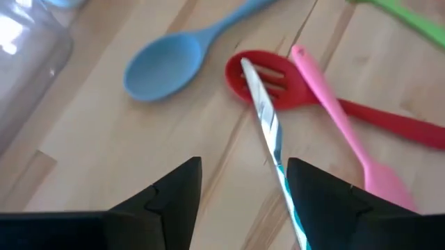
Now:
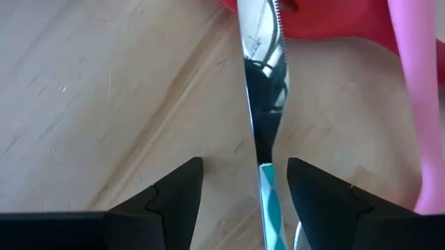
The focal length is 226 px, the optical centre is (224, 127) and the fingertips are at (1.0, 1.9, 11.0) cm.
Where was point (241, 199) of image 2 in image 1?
[271, 189]
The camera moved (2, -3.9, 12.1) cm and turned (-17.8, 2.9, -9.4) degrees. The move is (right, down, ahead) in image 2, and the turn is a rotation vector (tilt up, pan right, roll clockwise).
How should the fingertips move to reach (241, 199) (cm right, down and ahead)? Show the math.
Same point in image 1: (271, 189)
Lens distortion: small
Without the rotation = (271, 189) rotated by (17.8, -2.9, 9.4) degrees = (253, 123)
Disparity in y = 123 − 199 = -76 px
Pixels from centre = 123 − 127 = -4 px
Depth = (focal length × move down − pixels from centre × move ahead) / disparity = (226 × (-3.9) − (-4) × 12.1) / (-76) = (-881.4 − (-48.4)) / (-76) = -833 / (-76) = 11.0 cm
Right of the camera = (x − centre x) × depth / focal length = (241 − 224) × 11.0 / 226 = 0.8 cm
Down from the camera = (y − centre y) × depth / focal length = (199 − 127) × 11.0 / 226 = 3.5 cm
From the fingertips = (right, down, depth) − fingertips = (0.8, 3.5, 11.0) − (1.0, 1.9, 11.0) = (-0.2, 1.6, 0.0) cm
Between the fingers? maybe
